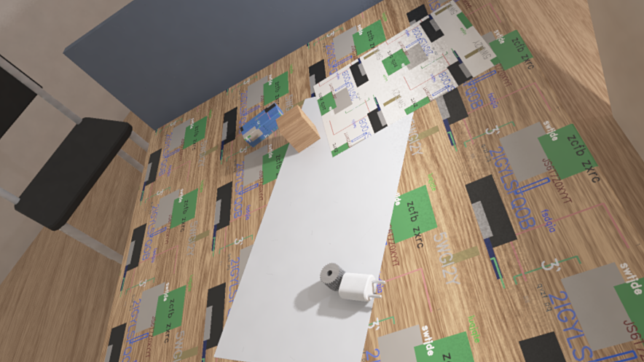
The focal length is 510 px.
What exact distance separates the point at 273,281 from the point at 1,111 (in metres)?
1.58

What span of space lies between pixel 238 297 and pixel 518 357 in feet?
1.36

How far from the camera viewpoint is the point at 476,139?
0.71m

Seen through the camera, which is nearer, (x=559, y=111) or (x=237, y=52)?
(x=559, y=111)

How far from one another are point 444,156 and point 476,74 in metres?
0.15

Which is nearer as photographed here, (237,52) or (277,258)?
(277,258)

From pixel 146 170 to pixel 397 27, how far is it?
630 millimetres

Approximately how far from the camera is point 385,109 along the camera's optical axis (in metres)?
0.84

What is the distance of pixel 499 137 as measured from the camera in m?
0.69

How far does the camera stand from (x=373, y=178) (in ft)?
2.53

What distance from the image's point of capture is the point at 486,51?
0.80 metres

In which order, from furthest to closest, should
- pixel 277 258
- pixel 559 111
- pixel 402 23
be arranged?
pixel 402 23 > pixel 277 258 > pixel 559 111

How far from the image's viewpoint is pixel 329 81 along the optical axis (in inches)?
38.31

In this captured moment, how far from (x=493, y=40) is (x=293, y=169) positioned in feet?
1.26

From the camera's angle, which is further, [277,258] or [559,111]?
[277,258]

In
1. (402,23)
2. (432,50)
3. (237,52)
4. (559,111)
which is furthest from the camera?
(237,52)

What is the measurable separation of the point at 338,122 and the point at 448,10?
27.9cm

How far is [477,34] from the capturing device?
82.9cm

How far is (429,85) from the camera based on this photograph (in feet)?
2.69

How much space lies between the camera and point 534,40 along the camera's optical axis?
1.64 m

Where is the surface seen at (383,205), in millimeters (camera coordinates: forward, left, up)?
(730, -88, -35)

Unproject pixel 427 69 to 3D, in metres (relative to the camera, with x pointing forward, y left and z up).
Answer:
(0.846, -0.173, 0.184)

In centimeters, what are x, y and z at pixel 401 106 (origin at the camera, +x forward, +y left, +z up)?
(82.8, -12.8, 12.0)
